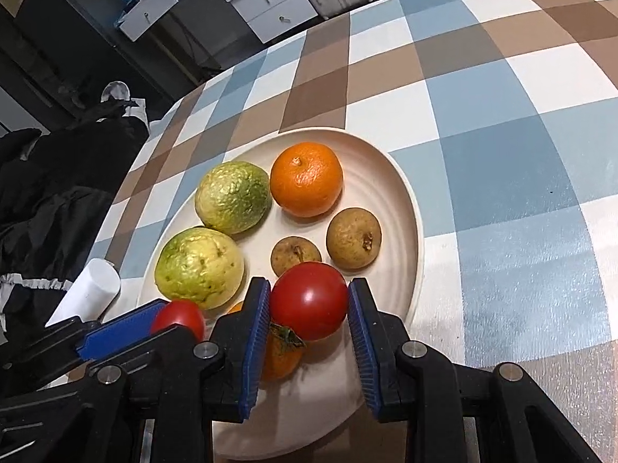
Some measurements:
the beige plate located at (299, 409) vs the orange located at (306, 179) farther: The orange
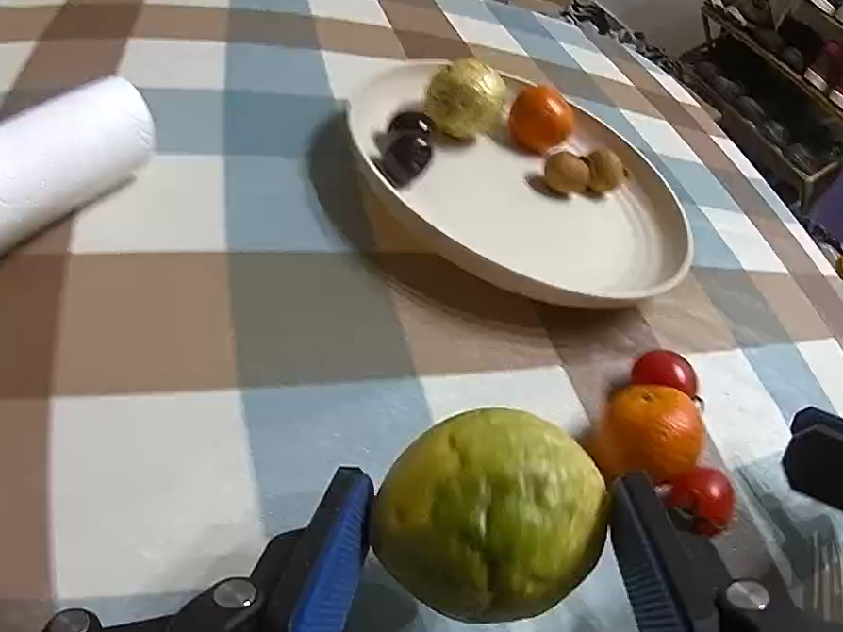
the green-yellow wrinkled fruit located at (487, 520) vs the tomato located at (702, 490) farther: The tomato
